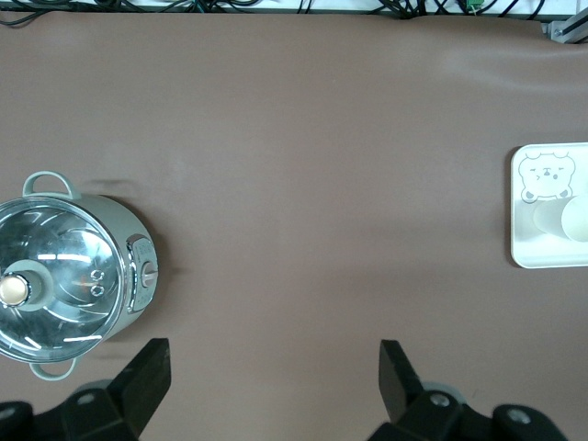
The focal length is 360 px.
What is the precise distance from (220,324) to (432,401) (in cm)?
58.8

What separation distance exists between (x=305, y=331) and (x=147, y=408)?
53.9 cm

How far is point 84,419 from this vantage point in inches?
3.73

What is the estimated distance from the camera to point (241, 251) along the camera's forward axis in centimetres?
64.0

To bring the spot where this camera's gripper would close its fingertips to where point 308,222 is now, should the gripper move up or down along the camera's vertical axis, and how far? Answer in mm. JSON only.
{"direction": "up", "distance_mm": 65}

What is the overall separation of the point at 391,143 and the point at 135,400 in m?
0.592

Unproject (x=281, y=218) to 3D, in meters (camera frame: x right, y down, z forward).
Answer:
(-0.027, -0.011, 0.637)

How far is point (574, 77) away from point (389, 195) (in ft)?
1.269

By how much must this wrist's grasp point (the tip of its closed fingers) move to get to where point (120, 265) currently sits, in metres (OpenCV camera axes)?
(-0.238, -0.005, 0.335)

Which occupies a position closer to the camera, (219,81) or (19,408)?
(19,408)

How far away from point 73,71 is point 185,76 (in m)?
0.195

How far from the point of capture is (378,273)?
644mm

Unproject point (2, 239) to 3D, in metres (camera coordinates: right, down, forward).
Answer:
(-0.431, 0.022, 0.517)

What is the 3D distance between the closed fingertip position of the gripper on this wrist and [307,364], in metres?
0.526

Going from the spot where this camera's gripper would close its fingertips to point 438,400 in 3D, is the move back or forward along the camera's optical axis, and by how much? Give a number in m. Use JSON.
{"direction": "back", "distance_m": 0.061}

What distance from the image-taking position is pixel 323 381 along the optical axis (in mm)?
655

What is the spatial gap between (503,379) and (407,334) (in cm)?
20.3

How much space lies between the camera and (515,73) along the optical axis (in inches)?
24.56

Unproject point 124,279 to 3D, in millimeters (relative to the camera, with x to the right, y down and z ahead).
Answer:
(-245, 79, 504)

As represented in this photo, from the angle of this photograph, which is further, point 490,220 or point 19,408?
point 490,220

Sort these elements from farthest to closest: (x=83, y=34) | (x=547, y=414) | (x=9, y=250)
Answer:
(x=547, y=414), (x=83, y=34), (x=9, y=250)

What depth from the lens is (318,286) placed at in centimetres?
64.4

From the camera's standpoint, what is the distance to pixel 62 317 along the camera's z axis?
1.913 ft

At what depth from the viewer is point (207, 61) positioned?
0.619 meters

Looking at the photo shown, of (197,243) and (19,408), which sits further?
(197,243)

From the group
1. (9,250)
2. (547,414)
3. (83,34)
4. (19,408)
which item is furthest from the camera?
(547,414)

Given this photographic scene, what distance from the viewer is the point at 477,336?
25.69 inches
